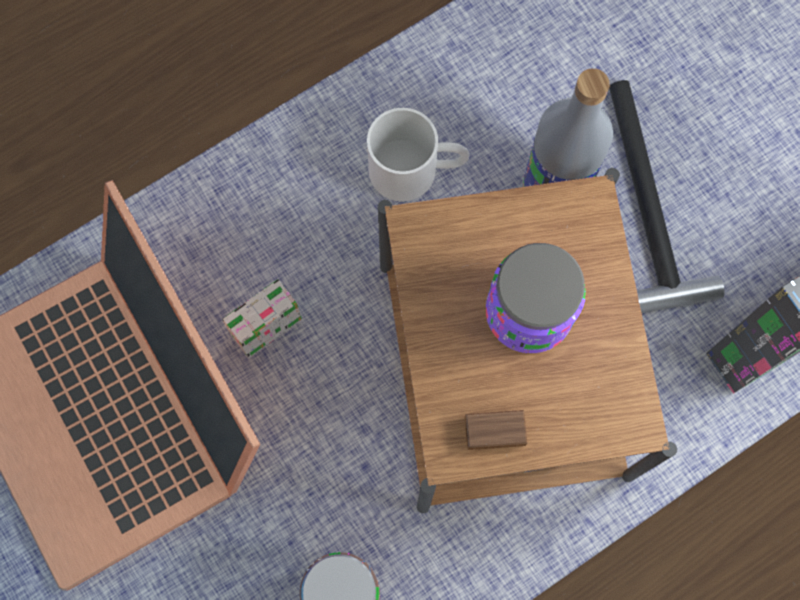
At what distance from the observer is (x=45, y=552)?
129.9 cm

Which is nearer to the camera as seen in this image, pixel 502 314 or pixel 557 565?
pixel 502 314

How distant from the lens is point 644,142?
1.415m

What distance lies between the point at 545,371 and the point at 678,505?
3.975ft

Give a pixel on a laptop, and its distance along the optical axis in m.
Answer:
[113,410], 1.338 m

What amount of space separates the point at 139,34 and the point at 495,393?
161.9cm

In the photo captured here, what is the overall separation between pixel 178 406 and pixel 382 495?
244mm

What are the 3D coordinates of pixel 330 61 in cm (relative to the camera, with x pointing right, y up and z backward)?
(-14.1, 48.5, -248.9)

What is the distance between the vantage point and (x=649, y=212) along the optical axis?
138.8cm

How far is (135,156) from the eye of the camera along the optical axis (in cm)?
243.3

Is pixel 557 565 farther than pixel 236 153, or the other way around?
pixel 236 153

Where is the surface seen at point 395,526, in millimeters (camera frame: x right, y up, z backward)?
(-5, -244, -1320)

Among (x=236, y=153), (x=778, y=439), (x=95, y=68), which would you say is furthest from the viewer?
(x=95, y=68)

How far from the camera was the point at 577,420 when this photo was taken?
3.743ft

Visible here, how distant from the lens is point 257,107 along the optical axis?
2.462 metres

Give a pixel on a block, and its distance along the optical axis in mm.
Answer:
(495, 430), 1120 mm

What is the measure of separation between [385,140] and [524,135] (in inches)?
6.47

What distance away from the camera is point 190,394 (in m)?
1.276

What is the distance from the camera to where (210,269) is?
1.394 metres
